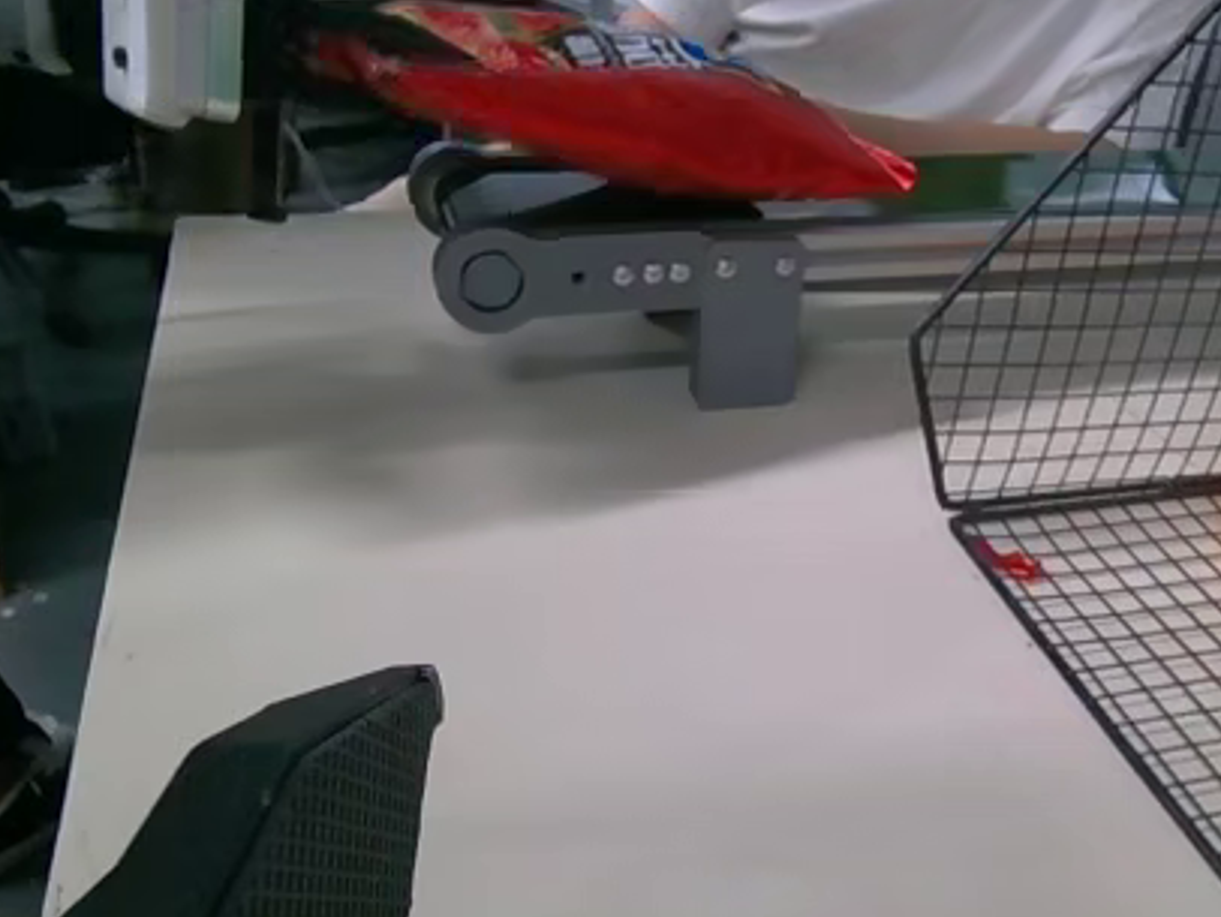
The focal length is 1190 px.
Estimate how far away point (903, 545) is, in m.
0.414
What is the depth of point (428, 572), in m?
0.381
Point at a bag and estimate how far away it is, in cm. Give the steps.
Pixel: (621, 103)
Edges: (352, 18), (904, 190)
Size in pixels = √((904 - 352)² + (190 - 18)²) = 578 px
Actual size ≈ 20.4 cm
Depth = focal length × actual size / size in pixels = 1190 × 20.4 / 578 = 42.0 cm
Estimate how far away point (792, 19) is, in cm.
91.6
